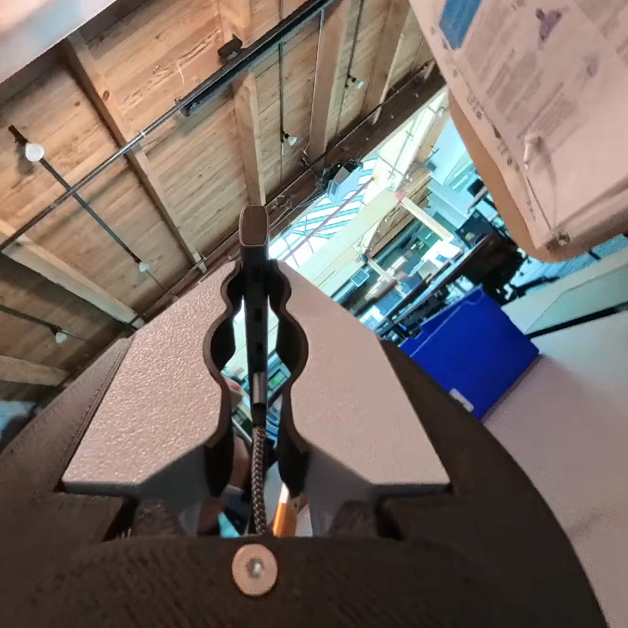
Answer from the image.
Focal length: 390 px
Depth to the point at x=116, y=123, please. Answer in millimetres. Its depth is about 2604 millimetres.
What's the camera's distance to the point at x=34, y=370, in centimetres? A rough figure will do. Its depth is about 425 centimetres.
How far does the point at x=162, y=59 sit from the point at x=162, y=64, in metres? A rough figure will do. roughly 0.04 metres
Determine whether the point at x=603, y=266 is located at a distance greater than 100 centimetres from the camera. No
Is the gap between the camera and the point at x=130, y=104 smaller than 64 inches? No
